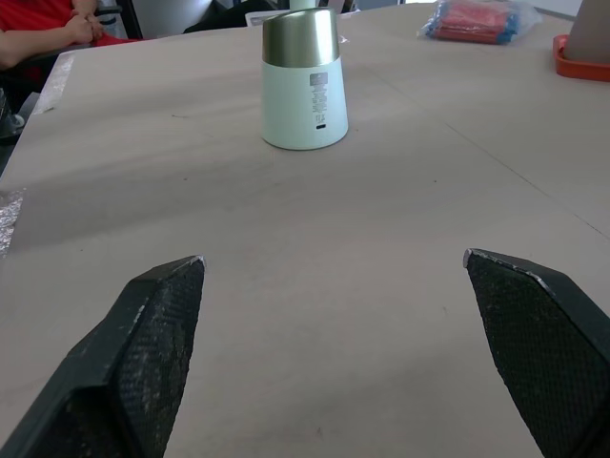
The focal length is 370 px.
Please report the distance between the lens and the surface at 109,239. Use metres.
Maybe 0.244 metres.
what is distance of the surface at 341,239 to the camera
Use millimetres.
The surface at 341,239 sits about 233 millimetres away.
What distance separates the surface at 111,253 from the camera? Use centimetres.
I'd say 23.4 centimetres.
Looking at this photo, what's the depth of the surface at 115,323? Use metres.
Approximately 0.064 metres.
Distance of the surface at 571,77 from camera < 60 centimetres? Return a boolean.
true
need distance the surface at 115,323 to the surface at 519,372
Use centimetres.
The distance is about 8.0 centimetres.
